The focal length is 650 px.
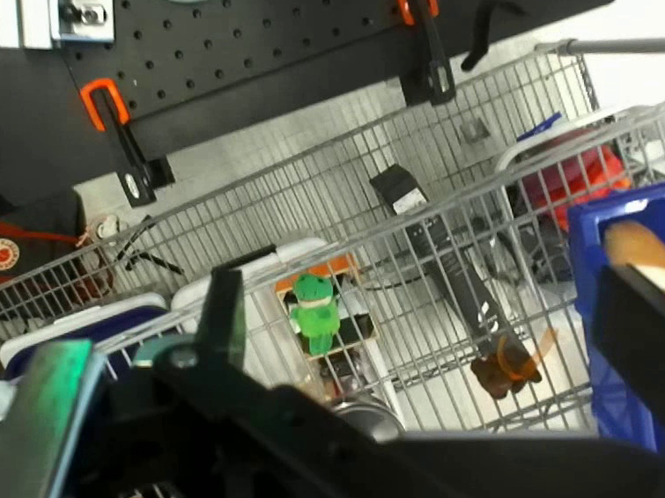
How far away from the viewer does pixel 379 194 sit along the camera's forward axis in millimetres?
1201

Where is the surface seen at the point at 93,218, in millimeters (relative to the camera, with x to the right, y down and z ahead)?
(-492, -63, 1311)

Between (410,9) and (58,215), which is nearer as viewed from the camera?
(410,9)

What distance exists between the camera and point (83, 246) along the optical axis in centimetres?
127.7

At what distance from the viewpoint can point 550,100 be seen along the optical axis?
1.197 meters

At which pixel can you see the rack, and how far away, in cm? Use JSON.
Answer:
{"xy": [448, 201], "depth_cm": 64.4}

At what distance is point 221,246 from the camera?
1277mm

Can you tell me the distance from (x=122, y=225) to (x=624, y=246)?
3.284ft

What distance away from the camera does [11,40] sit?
0.487 metres

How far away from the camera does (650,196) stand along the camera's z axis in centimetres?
56.5

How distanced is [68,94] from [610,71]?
985 millimetres

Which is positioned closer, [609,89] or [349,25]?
[349,25]

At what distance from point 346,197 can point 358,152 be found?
90mm

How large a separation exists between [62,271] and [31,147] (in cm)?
80.0

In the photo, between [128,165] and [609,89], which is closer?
[128,165]

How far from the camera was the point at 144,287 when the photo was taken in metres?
1.291

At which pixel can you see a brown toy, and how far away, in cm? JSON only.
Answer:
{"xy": [504, 368], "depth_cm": 62.9}

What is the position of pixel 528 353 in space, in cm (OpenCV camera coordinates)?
(20.0, 10.7, 67.6)

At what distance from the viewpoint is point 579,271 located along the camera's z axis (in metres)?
0.597

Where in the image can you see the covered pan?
(370, 415)
